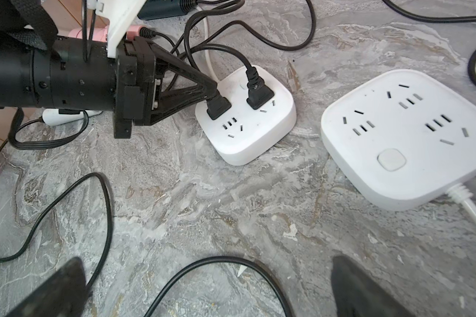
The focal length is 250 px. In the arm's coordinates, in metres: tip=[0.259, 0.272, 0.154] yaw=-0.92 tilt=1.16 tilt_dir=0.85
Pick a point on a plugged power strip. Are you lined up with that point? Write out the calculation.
Plugged power strip: at (248, 137)
Where the gripper would land if lowered straight down: (283, 303)
Gap right in the image ≈ -0.008 m
Gap up in the image ≈ 0.133 m
Image right, in the arm's axes = (cos(yaw), sin(yaw)) = (cos(-0.92), sin(-0.92)) = (0.606, -0.796)
Image up, in the arm's axes = (-sin(yaw), cos(yaw)) = (0.796, 0.606)
Move = gap right × image right + gap up × image up = -0.008 × (0.606, -0.796) + 0.133 × (0.796, 0.606) = (0.101, 0.087) m
Goal = tip + move = (0.259, 0.272) + (0.101, 0.087) = (0.360, 0.359) m
Distance to move = √(0.101² + 0.087²) = 0.133 m
Lined up (within 0.02 m)? 0.133 ≥ 0.02, so no
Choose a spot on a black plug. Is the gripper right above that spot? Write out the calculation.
Black plug: at (217, 108)
Where the gripper would land if lowered straight down: (283, 303)
Gap right in the image ≈ -0.037 m
Gap up in the image ≈ 0.170 m
Image right, in the arm's axes = (cos(yaw), sin(yaw)) = (cos(-0.92), sin(-0.92)) = (0.606, -0.796)
Image up, in the arm's axes = (-sin(yaw), cos(yaw)) = (0.796, 0.606)
Move = gap right × image right + gap up × image up = -0.037 × (0.606, -0.796) + 0.170 × (0.796, 0.606) = (0.113, 0.132) m
Goal = tip + move = (0.259, 0.272) + (0.113, 0.132) = (0.372, 0.404) m
Distance to move = √(0.113² + 0.132²) = 0.174 m
Lined up (within 0.02 m)? 0.174 ≥ 0.02, so no
